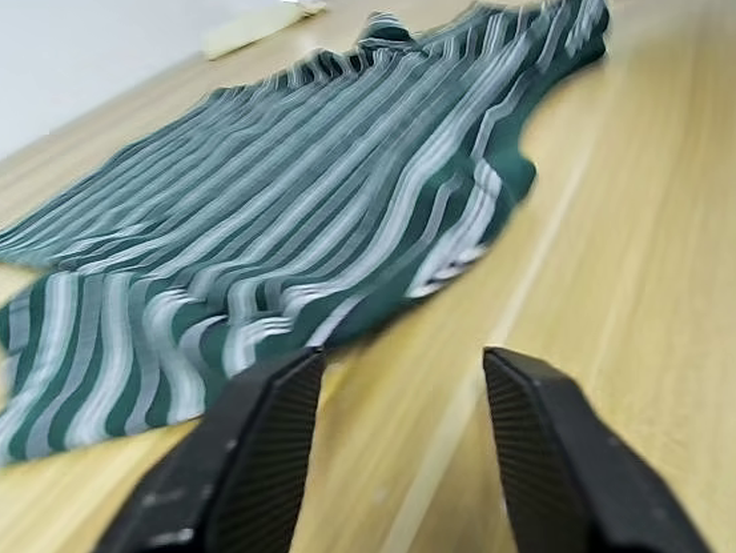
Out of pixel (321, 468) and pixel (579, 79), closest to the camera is pixel (321, 468).
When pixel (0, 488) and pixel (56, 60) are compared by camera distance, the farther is pixel (56, 60).
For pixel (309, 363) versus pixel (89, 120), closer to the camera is pixel (309, 363).
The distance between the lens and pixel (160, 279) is 7.9 inches.
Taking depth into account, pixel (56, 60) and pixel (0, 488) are 30.3 inches apart.
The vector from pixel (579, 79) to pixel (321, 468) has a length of 10.6 inches.
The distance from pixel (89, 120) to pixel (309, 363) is 29.9 inches.
